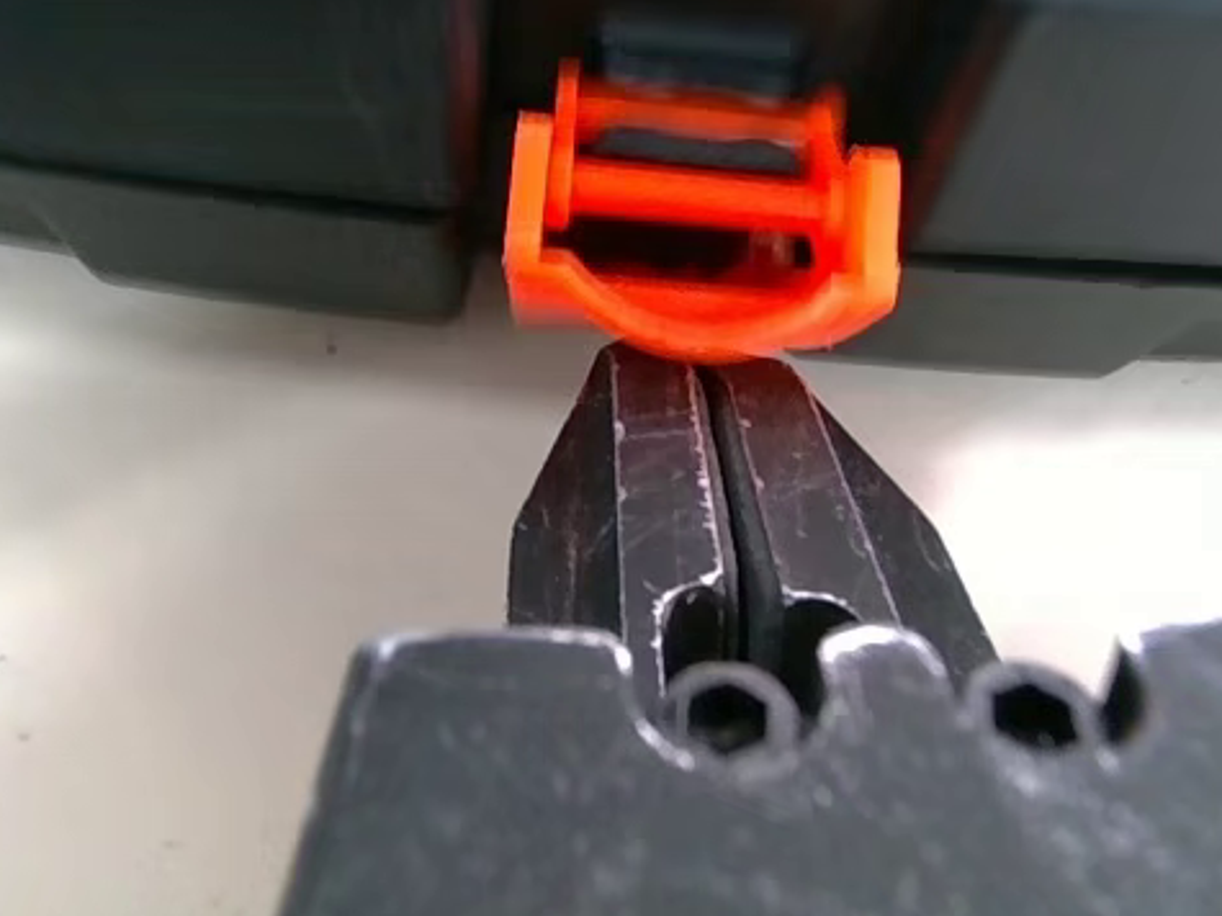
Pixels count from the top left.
open gripper how much for the orange latch seen at (806, 279)?
A: 15 mm
B: 27 mm
B
how far away is the orange latch seen at (806, 279) from the camera in this shot
A: 35 mm
B: 74 mm
C: 16 mm
B
